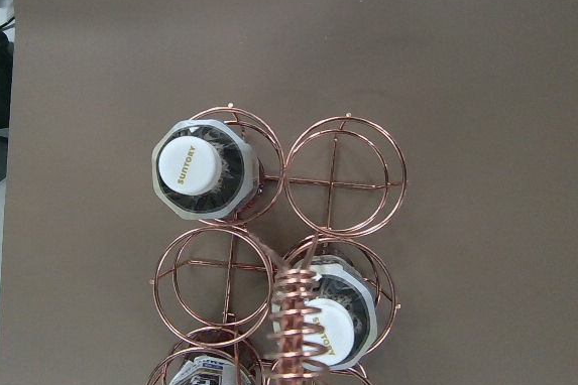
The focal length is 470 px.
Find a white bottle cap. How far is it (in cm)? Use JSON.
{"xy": [189, 160], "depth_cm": 23.6}
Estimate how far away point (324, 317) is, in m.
0.241
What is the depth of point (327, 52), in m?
0.453
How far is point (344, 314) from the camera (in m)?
0.241
